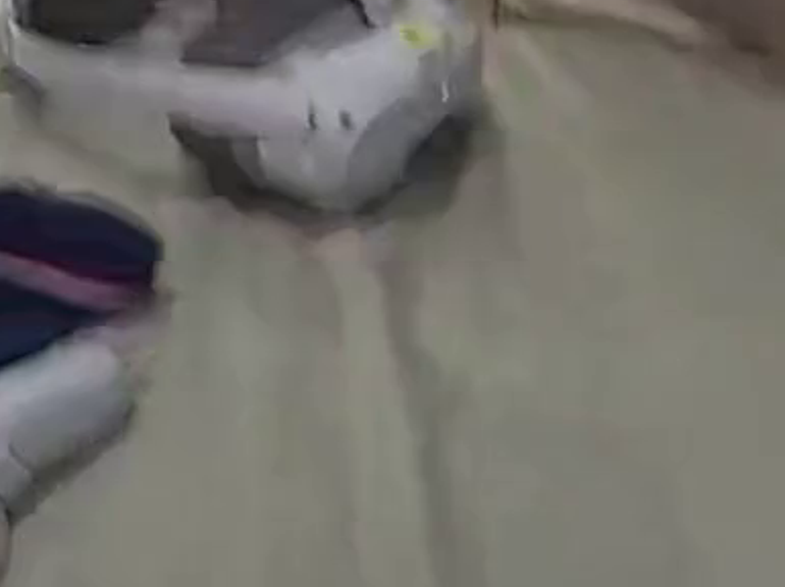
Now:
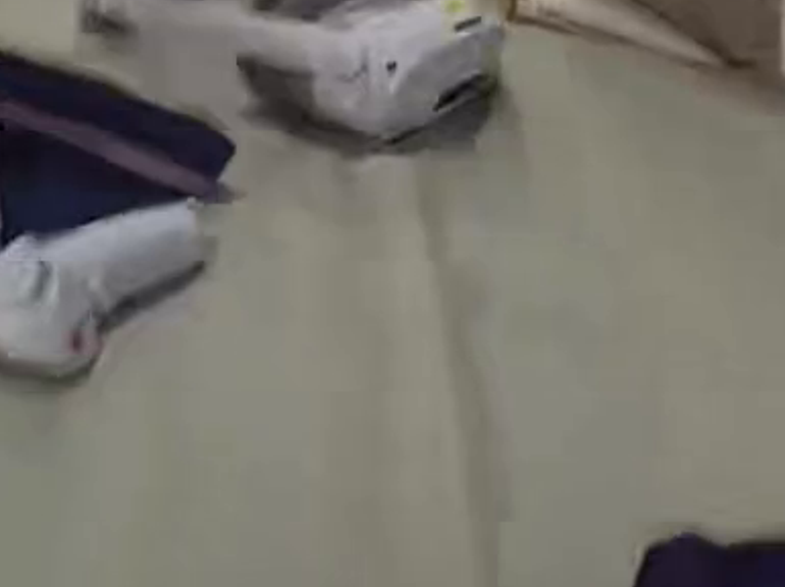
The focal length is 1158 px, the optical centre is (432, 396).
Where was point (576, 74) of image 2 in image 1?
[567, 85]
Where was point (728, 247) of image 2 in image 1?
[755, 303]
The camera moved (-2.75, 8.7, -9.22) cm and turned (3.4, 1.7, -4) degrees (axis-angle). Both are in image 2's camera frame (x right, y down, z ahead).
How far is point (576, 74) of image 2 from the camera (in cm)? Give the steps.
Same point in image 1: (567, 85)
Lens distortion: too large to triangulate
Depth by eye ≈ 84.2 cm
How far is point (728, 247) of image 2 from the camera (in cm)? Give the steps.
Same point in image 1: (755, 303)
Lens distortion: small
With the camera's turn undone = (755, 303) rotated by (-3.4, -1.7, 4) degrees = (721, 394)
Disparity in y = 394 − 247 = 147 px
Pixels from centre = 394 − 396 = -2 px
Depth = (focal length × move down − pixels from centre × move ahead) ÷ disparity = (1158 × 8.7 − (-2) × (-9.22)) ÷ 147 = (10074.6 − 18.44) ÷ 147 = 10056.16 ÷ 147 = 68.4 cm
